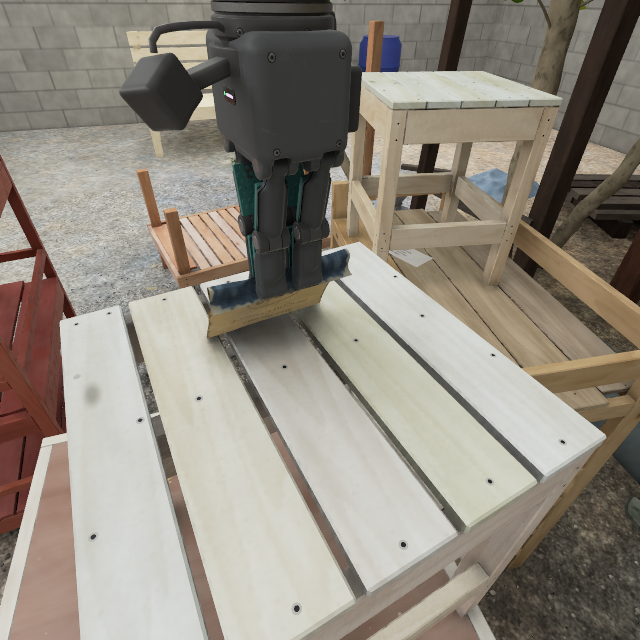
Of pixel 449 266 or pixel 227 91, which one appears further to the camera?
pixel 449 266

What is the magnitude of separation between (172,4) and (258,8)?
18.886ft

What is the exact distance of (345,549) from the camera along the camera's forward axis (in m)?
0.24

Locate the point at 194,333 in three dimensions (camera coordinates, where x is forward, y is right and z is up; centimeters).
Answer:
(39.3, -12.2, -1.3)

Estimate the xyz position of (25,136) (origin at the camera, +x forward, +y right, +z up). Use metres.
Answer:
(4.630, -3.375, 2.103)

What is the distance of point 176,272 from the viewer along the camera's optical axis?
1.92 m

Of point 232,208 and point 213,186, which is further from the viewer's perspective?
point 213,186

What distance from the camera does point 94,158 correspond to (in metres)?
4.05

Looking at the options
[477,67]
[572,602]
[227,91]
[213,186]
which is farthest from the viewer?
[477,67]

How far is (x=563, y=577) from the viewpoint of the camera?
3.848 feet

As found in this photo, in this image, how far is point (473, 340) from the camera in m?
0.39

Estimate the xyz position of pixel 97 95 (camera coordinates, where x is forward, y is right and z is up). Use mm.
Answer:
(4830, -2661, 2685)

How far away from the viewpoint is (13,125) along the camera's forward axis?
4.76 meters

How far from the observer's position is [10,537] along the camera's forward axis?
124.6cm

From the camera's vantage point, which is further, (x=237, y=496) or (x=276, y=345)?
(x=276, y=345)

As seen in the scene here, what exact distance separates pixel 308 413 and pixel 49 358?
1.12m

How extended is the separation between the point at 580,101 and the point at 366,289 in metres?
1.83

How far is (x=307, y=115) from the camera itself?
0.21 m

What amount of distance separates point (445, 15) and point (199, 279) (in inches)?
224.76

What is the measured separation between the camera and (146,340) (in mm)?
384

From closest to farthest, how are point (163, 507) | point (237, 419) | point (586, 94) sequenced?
point (163, 507) < point (237, 419) < point (586, 94)

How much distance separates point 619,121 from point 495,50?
92.80 inches

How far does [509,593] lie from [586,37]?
5.67 metres
